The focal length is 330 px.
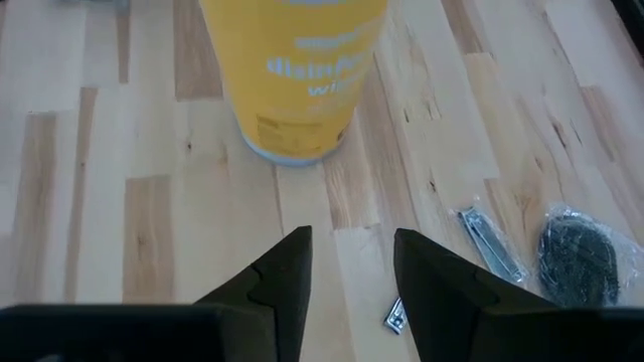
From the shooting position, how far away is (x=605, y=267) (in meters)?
0.29

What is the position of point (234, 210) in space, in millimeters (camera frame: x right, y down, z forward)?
(-78, 26, 289)

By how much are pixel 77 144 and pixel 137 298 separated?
15.3 cm

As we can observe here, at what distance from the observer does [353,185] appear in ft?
1.00

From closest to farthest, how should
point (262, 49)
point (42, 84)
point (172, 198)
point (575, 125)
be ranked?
point (262, 49)
point (172, 198)
point (42, 84)
point (575, 125)

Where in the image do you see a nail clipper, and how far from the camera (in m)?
(487,242), 0.297 m

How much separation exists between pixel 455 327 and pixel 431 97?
1.040 feet

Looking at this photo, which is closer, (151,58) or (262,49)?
(262,49)

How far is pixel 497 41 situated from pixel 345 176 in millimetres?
253

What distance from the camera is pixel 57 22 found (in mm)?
337

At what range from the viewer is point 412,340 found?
267 mm

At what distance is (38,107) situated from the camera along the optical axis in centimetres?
30.5

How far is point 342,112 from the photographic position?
0.24 meters

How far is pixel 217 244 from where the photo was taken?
278 mm

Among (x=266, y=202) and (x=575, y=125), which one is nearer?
(x=266, y=202)

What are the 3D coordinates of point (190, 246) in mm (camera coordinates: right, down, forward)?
(-112, 55, 276)

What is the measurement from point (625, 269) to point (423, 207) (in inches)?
7.66

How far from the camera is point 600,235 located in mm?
304
